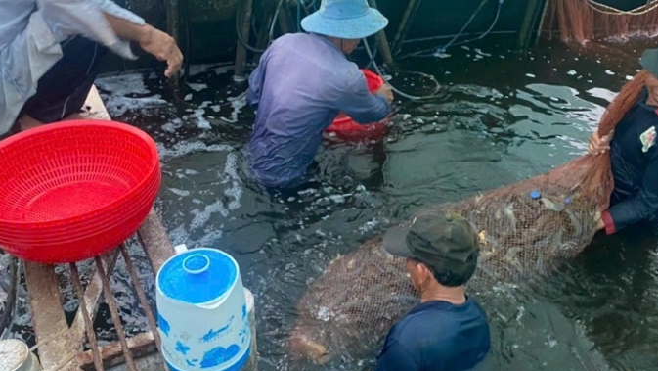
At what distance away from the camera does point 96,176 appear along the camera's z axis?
11.7ft

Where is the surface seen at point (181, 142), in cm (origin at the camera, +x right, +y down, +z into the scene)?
(-156, -45, 605)

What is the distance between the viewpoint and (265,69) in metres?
5.20

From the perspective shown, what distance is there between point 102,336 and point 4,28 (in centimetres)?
211

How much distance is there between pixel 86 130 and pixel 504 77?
18.9ft

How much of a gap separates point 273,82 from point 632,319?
130 inches

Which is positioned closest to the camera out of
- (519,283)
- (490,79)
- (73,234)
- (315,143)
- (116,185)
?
(73,234)

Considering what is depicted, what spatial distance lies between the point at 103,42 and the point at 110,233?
1.39m

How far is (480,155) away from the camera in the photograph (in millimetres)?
6138

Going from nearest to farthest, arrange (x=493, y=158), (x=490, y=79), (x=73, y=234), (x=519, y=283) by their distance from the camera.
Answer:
1. (x=73, y=234)
2. (x=519, y=283)
3. (x=493, y=158)
4. (x=490, y=79)

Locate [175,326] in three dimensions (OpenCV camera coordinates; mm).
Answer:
(-630, 578, 2347)

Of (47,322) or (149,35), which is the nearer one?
(47,322)

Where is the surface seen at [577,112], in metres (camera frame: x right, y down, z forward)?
(2.90, -0.86, 7.04)

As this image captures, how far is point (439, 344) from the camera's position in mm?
3039

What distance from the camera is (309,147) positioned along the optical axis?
5.08 m

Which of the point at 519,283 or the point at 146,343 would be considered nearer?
the point at 146,343

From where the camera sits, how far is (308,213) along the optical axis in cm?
514

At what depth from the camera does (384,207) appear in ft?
17.5

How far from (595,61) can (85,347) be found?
7.41 meters

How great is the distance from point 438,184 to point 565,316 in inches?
70.1

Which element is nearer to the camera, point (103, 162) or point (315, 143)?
point (103, 162)

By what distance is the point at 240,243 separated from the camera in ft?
15.7

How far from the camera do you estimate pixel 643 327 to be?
14.2ft
